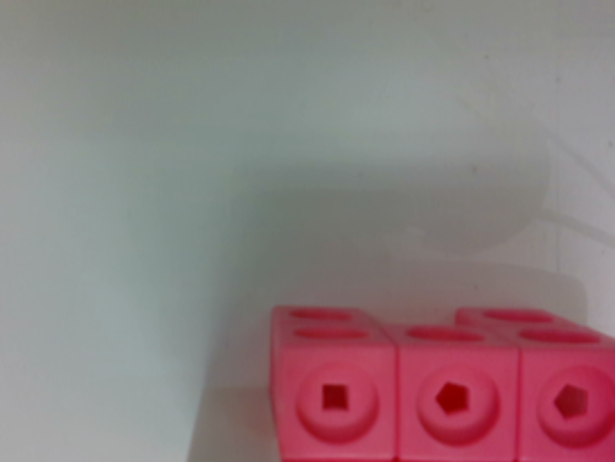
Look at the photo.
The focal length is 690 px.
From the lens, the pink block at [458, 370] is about 11.2 cm away.
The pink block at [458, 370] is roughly 1.9 cm across.
